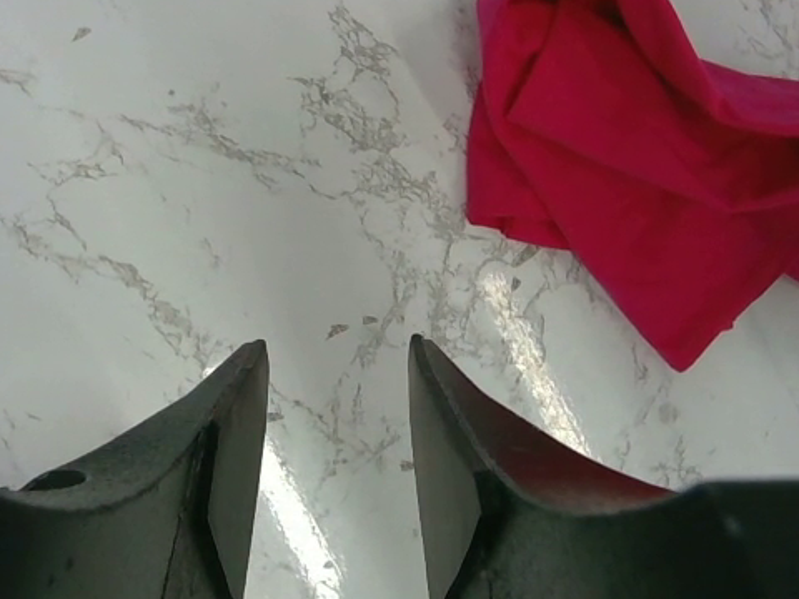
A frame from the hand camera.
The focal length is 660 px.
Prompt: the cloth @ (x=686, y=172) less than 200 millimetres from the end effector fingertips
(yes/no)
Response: No.

